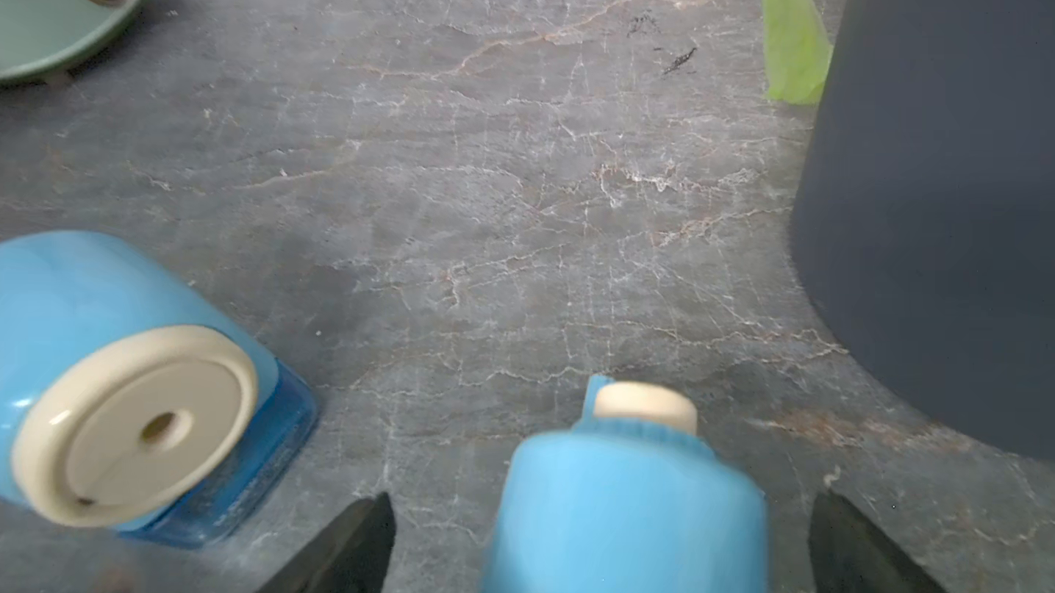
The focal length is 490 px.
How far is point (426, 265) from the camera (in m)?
0.23
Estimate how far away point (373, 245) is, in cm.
23.7
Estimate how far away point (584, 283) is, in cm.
21.7
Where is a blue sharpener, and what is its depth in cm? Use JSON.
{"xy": [620, 549], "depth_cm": 8.4}
